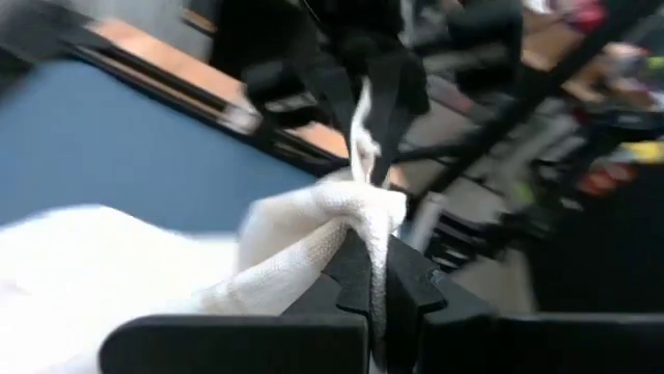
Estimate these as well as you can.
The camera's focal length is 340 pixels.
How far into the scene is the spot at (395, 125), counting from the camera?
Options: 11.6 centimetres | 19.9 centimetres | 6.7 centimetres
19.9 centimetres

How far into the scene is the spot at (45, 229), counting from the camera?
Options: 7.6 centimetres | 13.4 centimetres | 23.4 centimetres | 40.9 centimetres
40.9 centimetres

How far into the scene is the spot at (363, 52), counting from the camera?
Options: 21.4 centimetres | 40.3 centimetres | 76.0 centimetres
21.4 centimetres

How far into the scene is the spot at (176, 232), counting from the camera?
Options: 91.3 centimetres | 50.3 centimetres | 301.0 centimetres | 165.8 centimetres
50.3 centimetres

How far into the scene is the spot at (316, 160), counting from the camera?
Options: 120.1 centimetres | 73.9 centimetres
73.9 centimetres

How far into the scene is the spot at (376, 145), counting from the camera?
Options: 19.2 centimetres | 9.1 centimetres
19.2 centimetres

